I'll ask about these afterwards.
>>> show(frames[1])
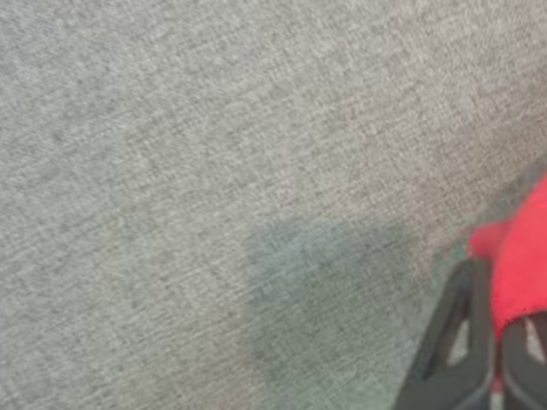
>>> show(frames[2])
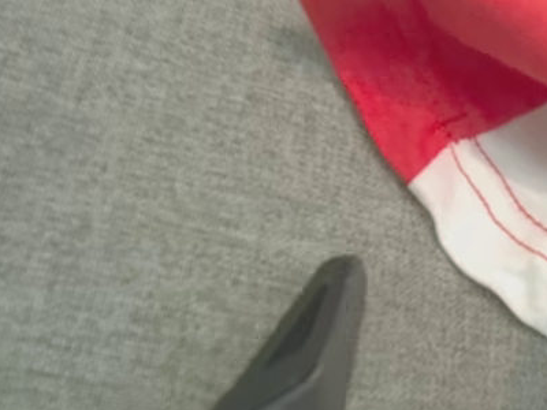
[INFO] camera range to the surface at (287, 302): 10 cm
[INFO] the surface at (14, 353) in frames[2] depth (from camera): 10 cm
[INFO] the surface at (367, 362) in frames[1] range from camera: 15 cm
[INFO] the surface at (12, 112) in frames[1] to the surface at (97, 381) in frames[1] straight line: 6 cm
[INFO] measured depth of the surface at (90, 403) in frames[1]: 16 cm
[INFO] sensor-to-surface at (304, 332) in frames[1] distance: 15 cm
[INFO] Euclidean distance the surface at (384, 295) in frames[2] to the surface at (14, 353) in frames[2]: 5 cm
